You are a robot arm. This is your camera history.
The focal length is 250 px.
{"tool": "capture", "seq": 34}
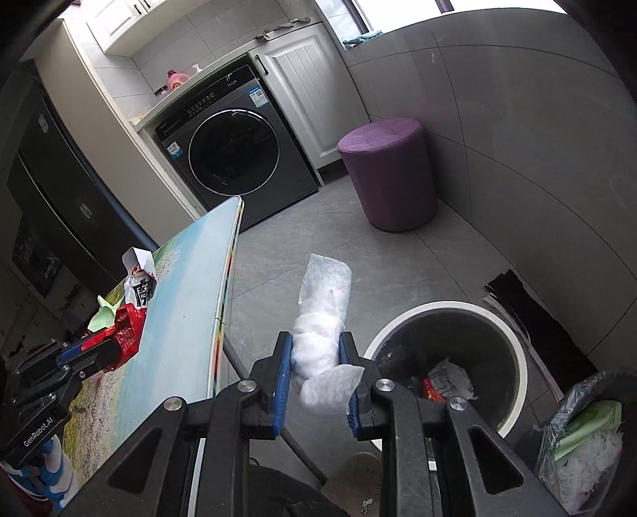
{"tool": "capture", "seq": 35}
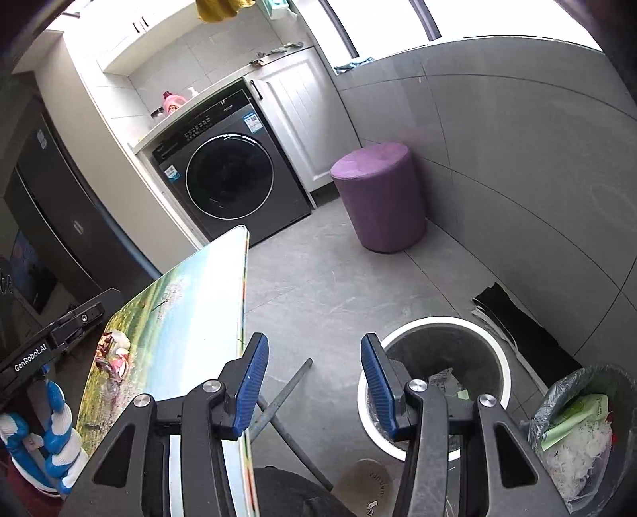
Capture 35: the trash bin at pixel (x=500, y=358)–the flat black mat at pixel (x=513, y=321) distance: 35.1 cm
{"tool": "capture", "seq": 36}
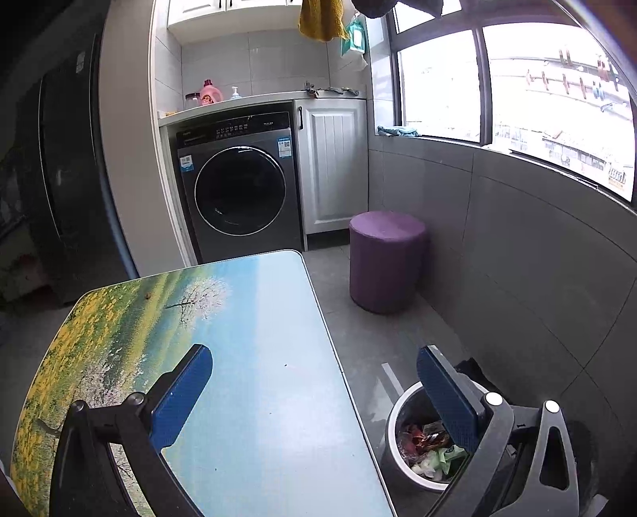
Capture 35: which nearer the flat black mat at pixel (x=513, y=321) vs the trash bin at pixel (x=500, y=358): the trash bin
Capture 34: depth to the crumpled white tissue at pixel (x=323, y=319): 12.6 cm
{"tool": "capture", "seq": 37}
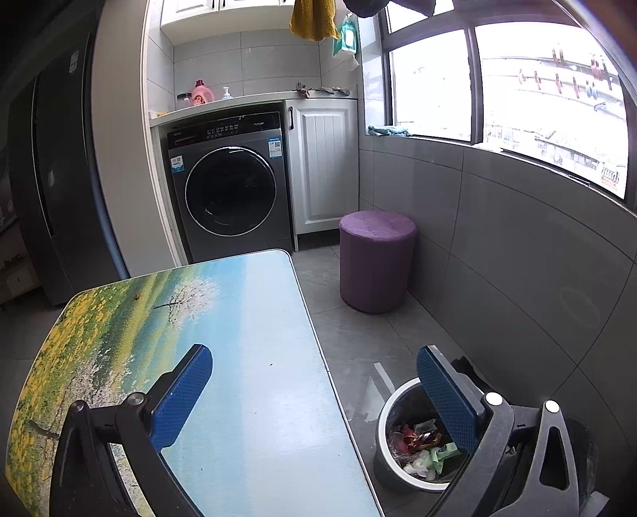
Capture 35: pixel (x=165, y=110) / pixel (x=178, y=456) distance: 188.4 cm
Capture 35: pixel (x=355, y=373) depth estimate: 65.6 cm
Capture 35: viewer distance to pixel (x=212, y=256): 46.2 cm
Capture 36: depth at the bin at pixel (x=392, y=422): 36.6 cm
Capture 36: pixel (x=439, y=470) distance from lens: 36.9 cm
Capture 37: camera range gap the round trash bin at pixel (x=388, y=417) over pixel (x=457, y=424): 31.4 cm
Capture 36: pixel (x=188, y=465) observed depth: 15.6 cm
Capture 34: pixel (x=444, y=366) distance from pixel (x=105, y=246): 187.9 cm
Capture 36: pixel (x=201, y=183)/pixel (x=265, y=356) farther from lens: pixel (x=201, y=183)
